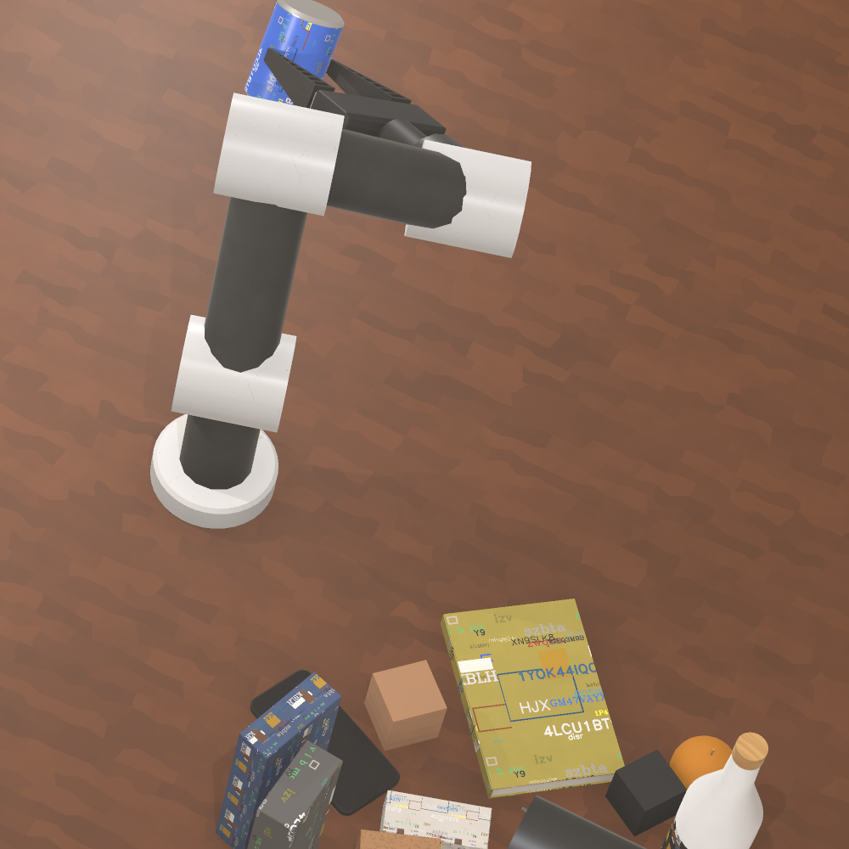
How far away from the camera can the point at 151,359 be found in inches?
153.07

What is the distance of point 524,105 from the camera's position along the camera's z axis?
417.3 cm

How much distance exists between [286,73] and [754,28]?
0.73m

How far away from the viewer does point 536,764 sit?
12.006 feet

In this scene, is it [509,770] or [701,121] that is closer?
[509,770]

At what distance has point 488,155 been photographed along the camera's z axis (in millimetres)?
3623

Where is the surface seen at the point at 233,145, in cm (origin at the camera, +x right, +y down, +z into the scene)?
(-17.7, -26.0, 345.4)

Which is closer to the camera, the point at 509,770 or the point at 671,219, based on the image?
the point at 509,770

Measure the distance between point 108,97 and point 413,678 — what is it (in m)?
0.82

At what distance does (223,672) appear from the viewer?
3683 millimetres

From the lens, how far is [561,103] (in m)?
4.18

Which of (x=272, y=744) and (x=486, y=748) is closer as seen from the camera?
(x=272, y=744)

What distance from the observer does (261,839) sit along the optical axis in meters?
3.43

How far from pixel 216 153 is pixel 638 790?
90.1 centimetres

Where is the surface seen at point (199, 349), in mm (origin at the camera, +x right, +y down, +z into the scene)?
(-219, -73, 3617)

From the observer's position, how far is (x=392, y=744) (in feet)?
11.99

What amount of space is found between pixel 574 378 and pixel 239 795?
700mm
